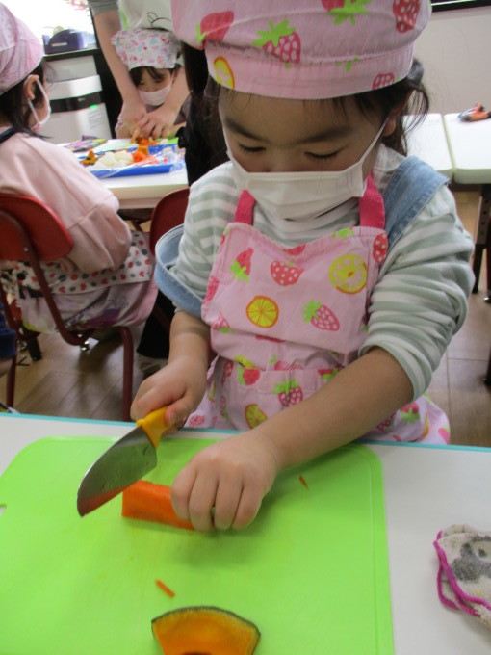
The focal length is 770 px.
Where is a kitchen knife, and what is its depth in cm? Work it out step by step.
Location: (122, 462)
Opposite edges: (78, 511), (165, 407)
Span in pixels = √((165 − 78)² + (511 − 407)²) = 136 px
Real span ≈ 13.1 cm
Depth = focal length × real span / span in pixels = 770 × 13.1 / 136 = 74.2 cm
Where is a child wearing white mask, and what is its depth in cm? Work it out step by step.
Location: (148, 69)
Opposite edges: (139, 134), (145, 28)
Span in pixels = √((145 − 139)² + (134 − 28)²) = 106 px
Real span ≈ 32.2 cm
Depth = focal length × real span / span in pixels = 770 × 32.2 / 106 = 233.9 cm
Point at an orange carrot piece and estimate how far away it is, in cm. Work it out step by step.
Location: (151, 504)
Opposite edges: (123, 490), (192, 524)
Span in pixels = √((192 − 123)² + (524 − 490)²) = 77 px
Real span ≈ 7.4 cm
Depth = focal length × real span / span in pixels = 770 × 7.4 / 77 = 74.0 cm
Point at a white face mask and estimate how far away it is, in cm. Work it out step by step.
Location: (303, 189)
Opposite edges: (238, 187), (365, 183)
Span in pixels = √((365 − 238)² + (187 − 183)²) = 127 px
Real span ≈ 13.5 cm
Depth = focal length × real span / span in pixels = 770 × 13.5 / 127 = 81.9 cm
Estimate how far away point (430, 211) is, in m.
0.82
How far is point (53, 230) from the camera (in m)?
1.36
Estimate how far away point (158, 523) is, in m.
0.75
